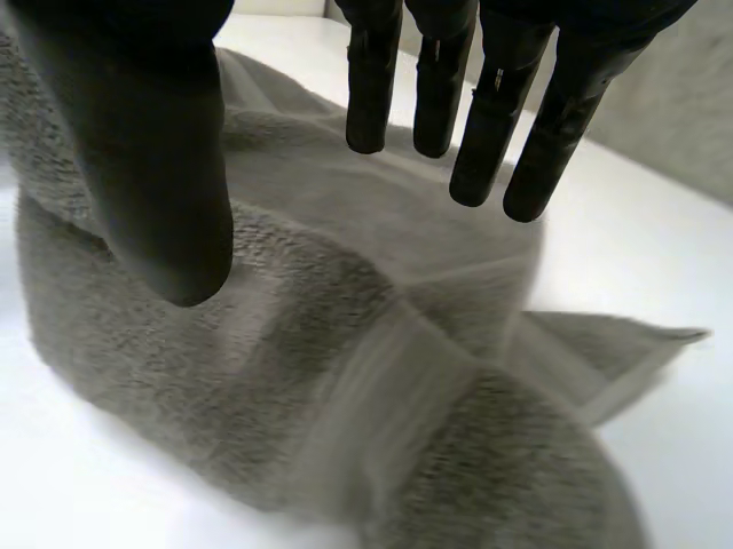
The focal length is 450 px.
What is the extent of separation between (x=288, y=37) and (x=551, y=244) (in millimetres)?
579

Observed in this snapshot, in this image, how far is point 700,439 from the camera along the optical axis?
0.848ft

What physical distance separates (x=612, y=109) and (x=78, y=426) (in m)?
0.674

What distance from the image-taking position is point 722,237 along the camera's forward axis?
472 millimetres

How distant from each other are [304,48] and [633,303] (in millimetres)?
598

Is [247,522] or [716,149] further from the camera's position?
[716,149]

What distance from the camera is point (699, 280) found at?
39.3 centimetres

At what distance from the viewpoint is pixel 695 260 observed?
1.385 ft

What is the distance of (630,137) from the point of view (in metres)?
0.594

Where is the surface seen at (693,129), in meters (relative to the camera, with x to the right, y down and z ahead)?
(0.402, -0.171, 0.542)

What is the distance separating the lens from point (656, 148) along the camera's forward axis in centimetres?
57.6

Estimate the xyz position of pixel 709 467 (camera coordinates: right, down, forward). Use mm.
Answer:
(191, 108, 246)

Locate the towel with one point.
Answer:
[345,344]

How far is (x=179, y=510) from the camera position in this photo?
183 millimetres

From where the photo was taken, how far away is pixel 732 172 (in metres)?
0.528

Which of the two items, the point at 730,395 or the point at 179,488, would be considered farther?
the point at 730,395

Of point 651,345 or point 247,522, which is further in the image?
point 651,345

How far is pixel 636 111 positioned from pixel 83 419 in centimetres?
67.0
